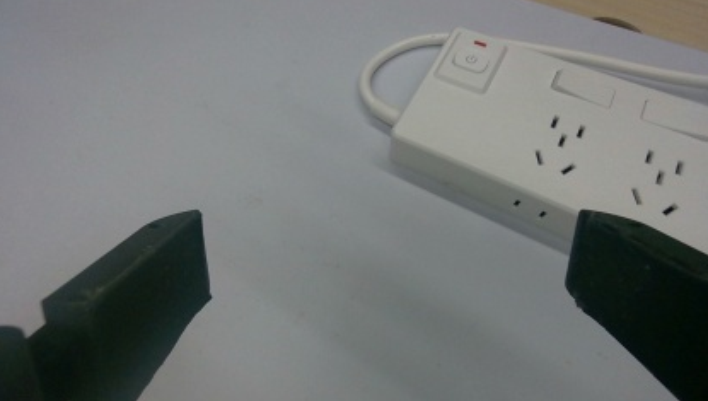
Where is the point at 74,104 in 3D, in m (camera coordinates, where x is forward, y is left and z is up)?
(0.239, 0.183, 0.063)

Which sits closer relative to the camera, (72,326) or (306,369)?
(72,326)

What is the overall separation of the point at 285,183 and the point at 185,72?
11.4 cm

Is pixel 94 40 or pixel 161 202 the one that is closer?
pixel 161 202

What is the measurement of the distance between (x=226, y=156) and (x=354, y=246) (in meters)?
0.094

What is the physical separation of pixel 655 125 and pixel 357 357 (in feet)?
0.592

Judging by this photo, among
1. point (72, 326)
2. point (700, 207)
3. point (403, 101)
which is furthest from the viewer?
point (403, 101)

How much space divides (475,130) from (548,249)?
6.9 cm

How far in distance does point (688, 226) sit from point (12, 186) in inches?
13.69

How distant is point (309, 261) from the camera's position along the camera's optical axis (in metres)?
0.186

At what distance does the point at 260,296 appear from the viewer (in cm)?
18.0

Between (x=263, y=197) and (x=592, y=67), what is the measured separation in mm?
199

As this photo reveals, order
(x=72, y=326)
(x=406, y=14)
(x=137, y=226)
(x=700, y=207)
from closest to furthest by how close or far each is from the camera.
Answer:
(x=72, y=326) → (x=700, y=207) → (x=137, y=226) → (x=406, y=14)

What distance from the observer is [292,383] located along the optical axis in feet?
0.535

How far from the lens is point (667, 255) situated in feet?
0.226

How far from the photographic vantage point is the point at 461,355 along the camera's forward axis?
0.164 meters

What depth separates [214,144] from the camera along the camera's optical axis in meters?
0.220

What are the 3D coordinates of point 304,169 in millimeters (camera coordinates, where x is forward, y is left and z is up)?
(209, 28, 17)

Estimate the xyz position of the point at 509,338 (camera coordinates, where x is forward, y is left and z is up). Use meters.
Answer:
(0.166, -0.069, -0.062)

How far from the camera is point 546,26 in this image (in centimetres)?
24.4

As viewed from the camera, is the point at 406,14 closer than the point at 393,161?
No

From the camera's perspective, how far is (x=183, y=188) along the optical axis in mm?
208

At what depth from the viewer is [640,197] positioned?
0.164 meters
